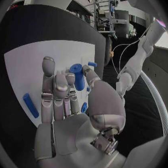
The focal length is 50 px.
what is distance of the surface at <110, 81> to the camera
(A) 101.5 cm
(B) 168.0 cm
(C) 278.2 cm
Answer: B
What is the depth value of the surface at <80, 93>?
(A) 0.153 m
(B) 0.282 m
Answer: B
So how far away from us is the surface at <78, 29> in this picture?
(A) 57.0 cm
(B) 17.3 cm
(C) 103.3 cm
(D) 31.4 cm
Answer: B
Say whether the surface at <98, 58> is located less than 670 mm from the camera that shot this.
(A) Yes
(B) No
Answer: A
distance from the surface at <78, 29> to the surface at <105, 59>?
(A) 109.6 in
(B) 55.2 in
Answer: B
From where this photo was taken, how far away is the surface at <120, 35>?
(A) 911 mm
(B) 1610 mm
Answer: A
